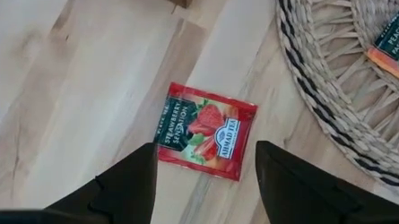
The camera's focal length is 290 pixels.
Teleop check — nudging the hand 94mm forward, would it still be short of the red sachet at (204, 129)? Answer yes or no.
Yes
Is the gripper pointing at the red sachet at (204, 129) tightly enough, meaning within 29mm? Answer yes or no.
No
